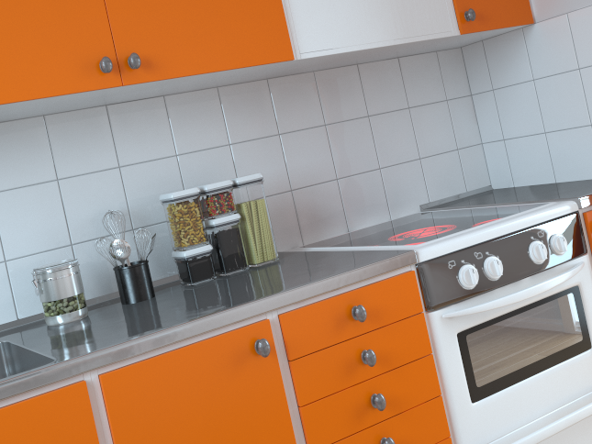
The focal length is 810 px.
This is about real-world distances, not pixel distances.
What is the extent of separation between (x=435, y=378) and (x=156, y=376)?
74cm

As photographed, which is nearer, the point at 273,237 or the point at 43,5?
the point at 43,5

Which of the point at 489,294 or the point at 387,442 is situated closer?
the point at 387,442

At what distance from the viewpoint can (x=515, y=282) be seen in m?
2.21

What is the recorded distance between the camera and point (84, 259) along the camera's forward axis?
2.27 meters

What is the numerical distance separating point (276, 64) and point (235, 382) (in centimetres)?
94

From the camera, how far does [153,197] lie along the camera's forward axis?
239 centimetres

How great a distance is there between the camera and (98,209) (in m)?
2.29

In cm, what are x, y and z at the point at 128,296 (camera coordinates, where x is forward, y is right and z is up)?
(213, -44, -20)

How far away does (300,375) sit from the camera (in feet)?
6.05

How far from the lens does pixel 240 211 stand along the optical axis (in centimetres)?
233

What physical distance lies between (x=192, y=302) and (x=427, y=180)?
4.21 ft

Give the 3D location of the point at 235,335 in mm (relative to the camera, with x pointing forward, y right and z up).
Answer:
(1759, -130, -242)

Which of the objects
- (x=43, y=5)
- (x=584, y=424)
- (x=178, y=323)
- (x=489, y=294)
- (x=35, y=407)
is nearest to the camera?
(x=35, y=407)

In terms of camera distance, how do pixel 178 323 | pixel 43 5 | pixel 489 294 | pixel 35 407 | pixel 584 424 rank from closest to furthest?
pixel 35 407, pixel 178 323, pixel 43 5, pixel 489 294, pixel 584 424

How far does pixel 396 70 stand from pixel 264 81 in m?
0.55

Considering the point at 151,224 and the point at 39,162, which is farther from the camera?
the point at 151,224

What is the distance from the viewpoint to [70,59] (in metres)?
1.90

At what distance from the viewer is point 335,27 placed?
2338 millimetres

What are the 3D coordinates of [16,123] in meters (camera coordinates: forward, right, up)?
(2.18, -0.77, 0.27)

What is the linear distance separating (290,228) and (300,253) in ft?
0.75

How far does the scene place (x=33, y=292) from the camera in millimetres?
2188

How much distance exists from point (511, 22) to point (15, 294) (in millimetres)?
1787
